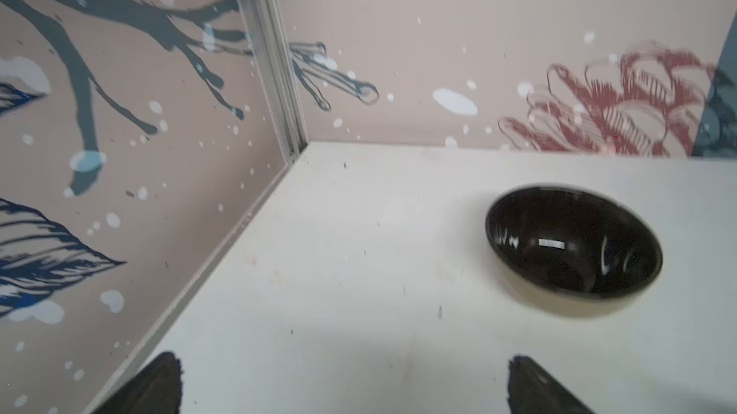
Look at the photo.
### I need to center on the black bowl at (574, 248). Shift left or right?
To center on the black bowl at (574, 248), the arm must translate right.

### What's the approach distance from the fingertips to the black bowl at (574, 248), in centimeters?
The remaining forward travel before the fingers are even with the black bowl at (574, 248) is 17 centimeters.

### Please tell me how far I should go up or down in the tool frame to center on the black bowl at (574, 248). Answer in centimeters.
The TCP, moving up or down in the gripper frame to center on the black bowl at (574, 248), needs to go 9 centimeters down.

